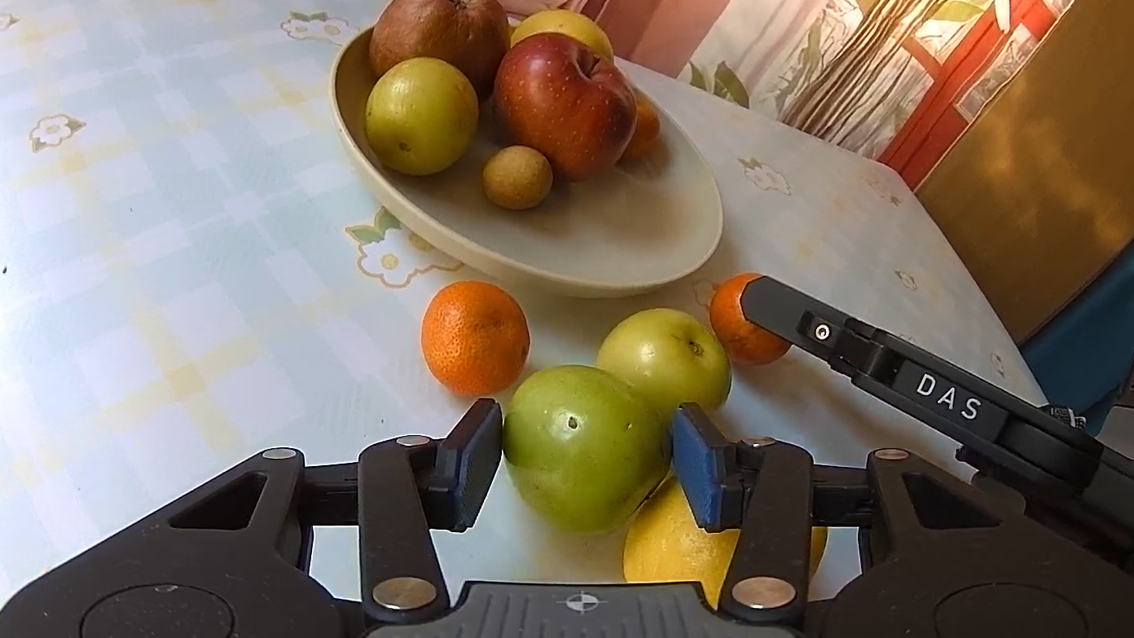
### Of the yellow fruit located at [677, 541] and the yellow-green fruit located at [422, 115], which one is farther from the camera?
yellow-green fruit

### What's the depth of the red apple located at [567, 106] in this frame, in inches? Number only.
10

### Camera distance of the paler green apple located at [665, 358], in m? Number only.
0.19

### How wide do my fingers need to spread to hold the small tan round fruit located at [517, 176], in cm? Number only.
3

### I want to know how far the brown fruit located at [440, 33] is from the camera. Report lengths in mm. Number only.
241

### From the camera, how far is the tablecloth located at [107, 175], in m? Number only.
0.17

